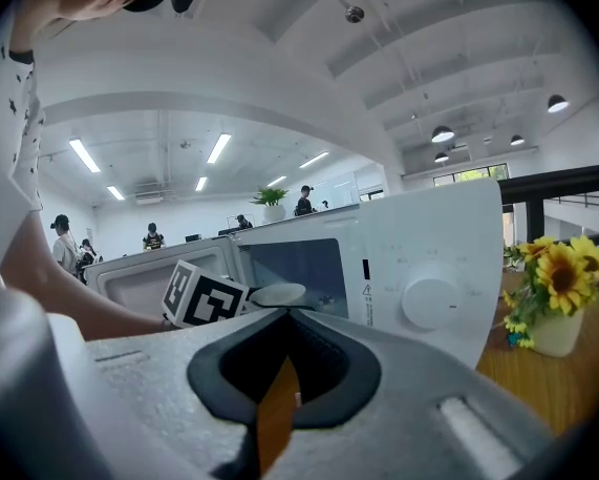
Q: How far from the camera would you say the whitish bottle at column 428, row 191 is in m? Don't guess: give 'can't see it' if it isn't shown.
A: can't see it
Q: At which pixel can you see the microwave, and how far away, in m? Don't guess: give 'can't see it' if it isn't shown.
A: column 420, row 272, 0.09 metres
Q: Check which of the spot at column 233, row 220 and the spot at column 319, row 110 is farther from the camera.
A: The spot at column 233, row 220
